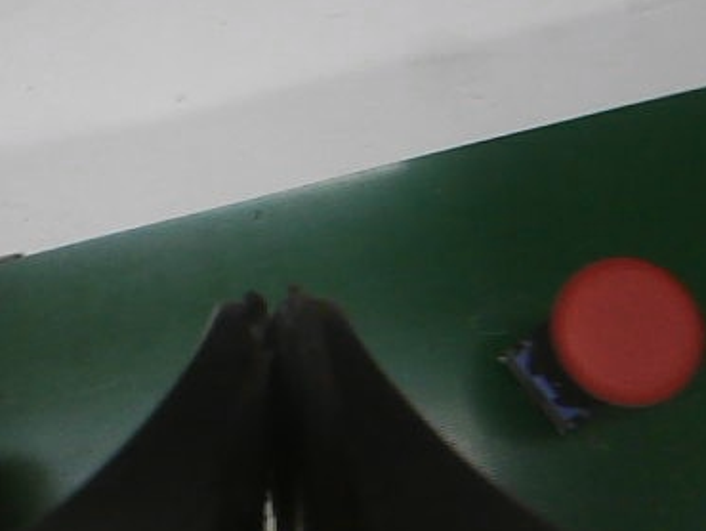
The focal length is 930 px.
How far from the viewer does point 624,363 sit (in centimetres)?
26.3

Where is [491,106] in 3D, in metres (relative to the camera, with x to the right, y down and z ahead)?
(0.061, -0.071, 0.416)

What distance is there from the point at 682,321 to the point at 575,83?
18.3 centimetres

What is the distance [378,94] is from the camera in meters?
0.416

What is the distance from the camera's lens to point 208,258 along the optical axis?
1.063 feet

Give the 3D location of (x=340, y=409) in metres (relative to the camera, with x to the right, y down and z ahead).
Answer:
(-0.001, 0.013, 0.090)

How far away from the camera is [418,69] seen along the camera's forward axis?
42.0 centimetres

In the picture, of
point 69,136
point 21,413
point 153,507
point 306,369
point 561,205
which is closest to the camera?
point 153,507

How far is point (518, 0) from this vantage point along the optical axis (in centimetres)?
43.1

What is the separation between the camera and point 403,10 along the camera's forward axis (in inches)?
16.83

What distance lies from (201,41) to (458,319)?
0.612 ft

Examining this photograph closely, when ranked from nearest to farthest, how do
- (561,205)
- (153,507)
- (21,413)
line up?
1. (153,507)
2. (21,413)
3. (561,205)

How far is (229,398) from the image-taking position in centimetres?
9.3

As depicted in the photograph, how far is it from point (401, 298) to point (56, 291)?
11.8 cm

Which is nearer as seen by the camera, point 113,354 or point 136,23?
point 113,354

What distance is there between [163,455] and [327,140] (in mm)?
335

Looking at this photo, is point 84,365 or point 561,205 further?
point 561,205

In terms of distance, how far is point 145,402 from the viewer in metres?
0.312

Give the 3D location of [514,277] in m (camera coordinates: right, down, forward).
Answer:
(0.054, 0.004, 0.327)

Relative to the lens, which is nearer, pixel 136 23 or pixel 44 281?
pixel 44 281

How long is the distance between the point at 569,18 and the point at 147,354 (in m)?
0.248

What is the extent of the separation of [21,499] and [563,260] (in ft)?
0.637

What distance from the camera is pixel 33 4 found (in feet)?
1.379
